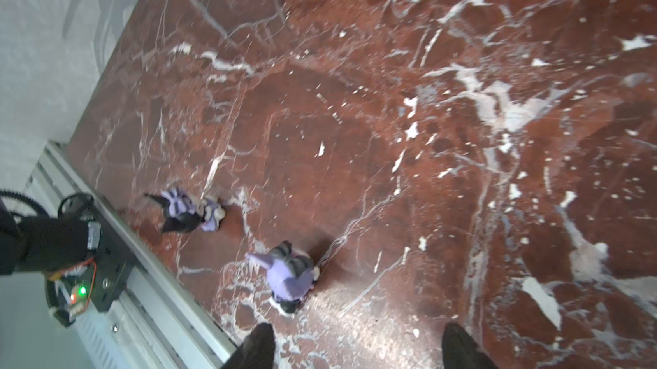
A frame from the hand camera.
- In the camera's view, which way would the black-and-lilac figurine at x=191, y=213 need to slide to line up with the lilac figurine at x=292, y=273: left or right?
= right
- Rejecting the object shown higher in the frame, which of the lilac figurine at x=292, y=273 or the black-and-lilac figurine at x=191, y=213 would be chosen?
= the lilac figurine
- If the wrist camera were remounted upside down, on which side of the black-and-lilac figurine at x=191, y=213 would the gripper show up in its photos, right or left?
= left
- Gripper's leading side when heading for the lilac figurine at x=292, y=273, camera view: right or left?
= left
